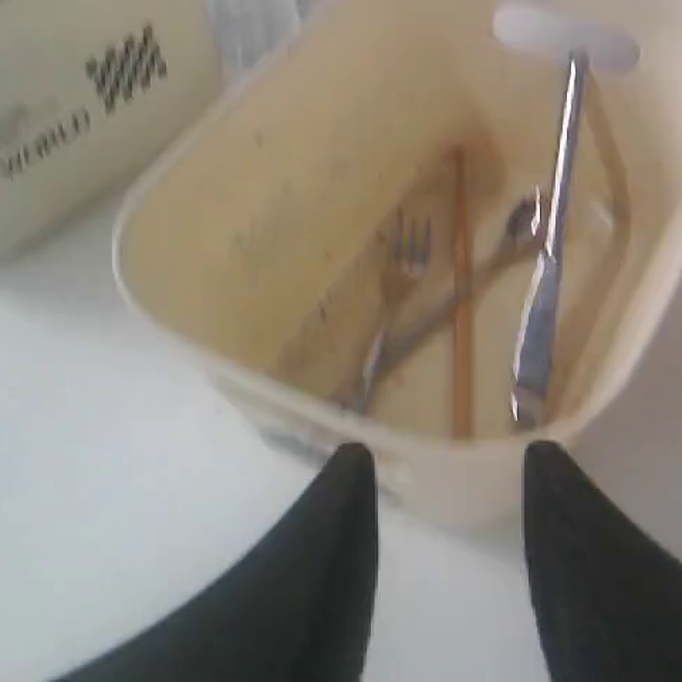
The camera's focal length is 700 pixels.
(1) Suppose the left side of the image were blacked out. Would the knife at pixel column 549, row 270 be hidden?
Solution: No
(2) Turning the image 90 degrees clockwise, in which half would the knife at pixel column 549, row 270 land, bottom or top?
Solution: Bottom
